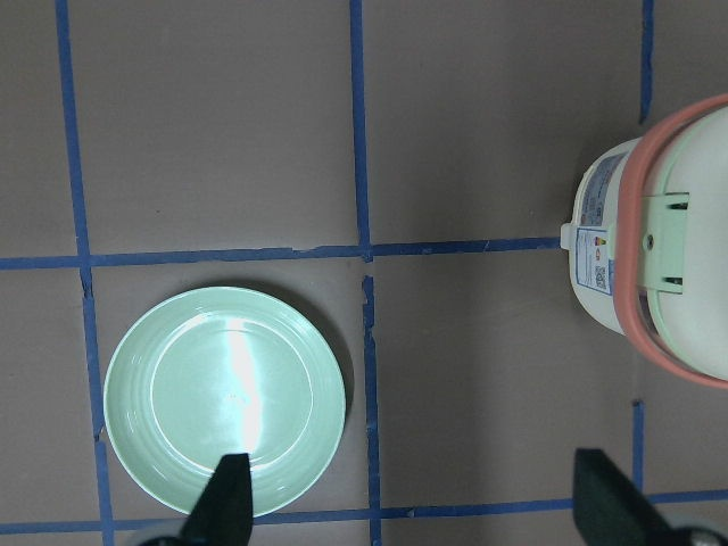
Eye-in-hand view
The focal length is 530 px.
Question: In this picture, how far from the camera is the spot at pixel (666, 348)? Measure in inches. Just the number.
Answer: 12.7

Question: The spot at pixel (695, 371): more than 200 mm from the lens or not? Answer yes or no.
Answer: Yes

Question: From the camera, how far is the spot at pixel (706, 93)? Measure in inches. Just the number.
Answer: 17.8

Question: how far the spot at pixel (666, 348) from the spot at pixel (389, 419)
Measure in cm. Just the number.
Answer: 24.0

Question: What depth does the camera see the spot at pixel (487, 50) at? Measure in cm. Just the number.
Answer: 44.5

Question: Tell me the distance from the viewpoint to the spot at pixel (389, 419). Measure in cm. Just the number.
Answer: 47.6

